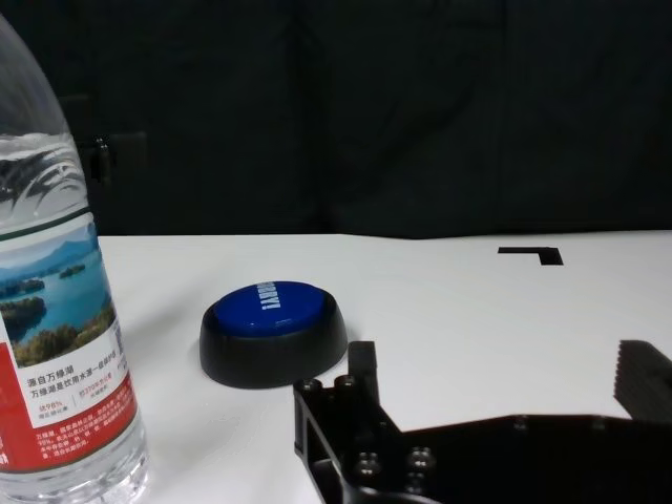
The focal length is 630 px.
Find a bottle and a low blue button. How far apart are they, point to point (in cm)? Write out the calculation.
Bottle: pixel (70, 424), depth ≈ 23.5 cm
Low blue button: pixel (269, 309), depth ≈ 35.4 cm
Offset in the image plane ≈ 6.7 cm
Depth offset = 35.4 - 23.5 = 11.9 cm
Distance = √(offset in the image plane² + depth offset²) = √(6.7² + 11.9²) = 13.7 cm
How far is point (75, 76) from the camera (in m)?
0.57
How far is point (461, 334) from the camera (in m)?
0.39
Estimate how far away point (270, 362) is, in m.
0.34
